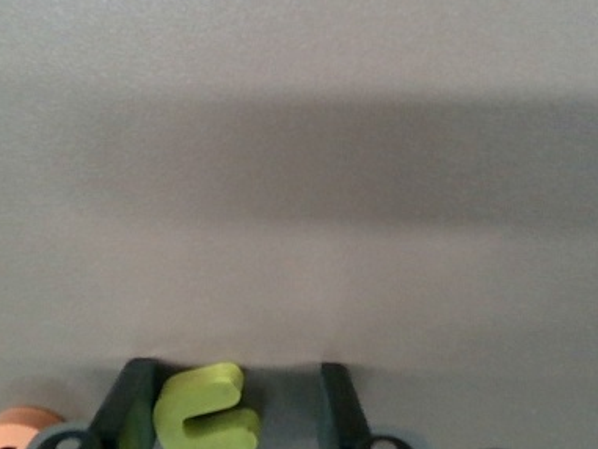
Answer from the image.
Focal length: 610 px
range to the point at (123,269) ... 0.15 meters.
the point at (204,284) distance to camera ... 0.15 meters.
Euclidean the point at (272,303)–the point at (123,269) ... 0.04 meters.
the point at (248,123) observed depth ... 0.14 meters.
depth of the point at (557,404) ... 0.16 meters.
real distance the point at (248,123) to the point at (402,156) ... 0.04 meters.
